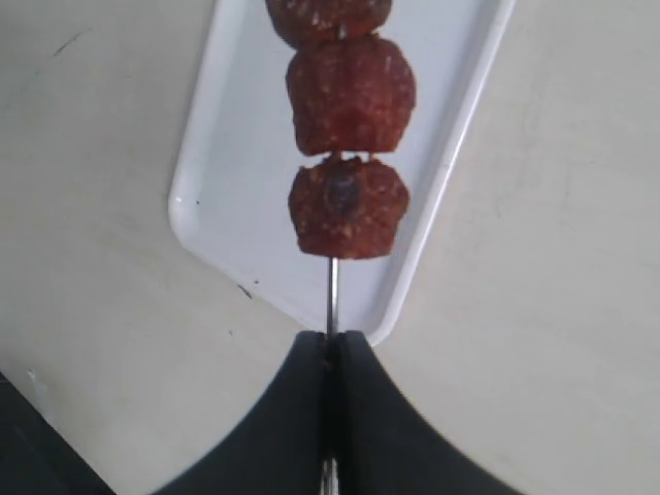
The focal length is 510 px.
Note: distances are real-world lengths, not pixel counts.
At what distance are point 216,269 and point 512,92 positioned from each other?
0.22 meters

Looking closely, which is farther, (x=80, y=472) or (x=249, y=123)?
(x=80, y=472)

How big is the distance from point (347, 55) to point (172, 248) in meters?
0.31

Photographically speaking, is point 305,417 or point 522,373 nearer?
point 305,417

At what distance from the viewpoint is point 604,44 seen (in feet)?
0.71

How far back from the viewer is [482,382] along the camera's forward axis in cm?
25.0

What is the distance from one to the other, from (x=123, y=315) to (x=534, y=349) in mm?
321

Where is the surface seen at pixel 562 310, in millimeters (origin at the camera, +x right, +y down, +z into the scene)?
(104, 37, 228)

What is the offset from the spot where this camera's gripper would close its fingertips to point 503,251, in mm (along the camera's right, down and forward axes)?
(83, -21, 122)

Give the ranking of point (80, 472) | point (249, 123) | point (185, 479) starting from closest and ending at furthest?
point (185, 479)
point (249, 123)
point (80, 472)

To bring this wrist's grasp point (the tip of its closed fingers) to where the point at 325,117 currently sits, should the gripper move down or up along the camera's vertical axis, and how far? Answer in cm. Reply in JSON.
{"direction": "up", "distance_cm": 5.4}

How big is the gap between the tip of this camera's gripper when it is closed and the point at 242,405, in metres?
0.25

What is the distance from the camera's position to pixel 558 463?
23.1 centimetres

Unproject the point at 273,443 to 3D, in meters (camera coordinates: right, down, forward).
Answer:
(-0.008, 0.030, 0.072)

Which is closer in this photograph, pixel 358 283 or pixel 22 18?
pixel 358 283

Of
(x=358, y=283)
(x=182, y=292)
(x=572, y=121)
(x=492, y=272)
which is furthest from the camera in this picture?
(x=182, y=292)

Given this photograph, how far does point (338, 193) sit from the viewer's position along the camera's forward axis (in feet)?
0.33

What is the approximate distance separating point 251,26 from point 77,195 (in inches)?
9.27

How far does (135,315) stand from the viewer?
0.41 meters

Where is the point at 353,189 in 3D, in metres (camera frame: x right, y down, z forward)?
(0.005, -0.008, 0.101)

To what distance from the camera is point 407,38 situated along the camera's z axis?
0.27 meters

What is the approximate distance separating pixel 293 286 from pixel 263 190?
65 mm

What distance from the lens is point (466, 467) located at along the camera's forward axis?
0.220ft

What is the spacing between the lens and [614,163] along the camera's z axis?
0.21m

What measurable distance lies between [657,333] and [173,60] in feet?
1.13

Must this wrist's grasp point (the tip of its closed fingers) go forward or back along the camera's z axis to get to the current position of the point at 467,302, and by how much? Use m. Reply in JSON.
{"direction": "forward", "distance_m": 0.132}

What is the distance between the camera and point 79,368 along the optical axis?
45.7cm
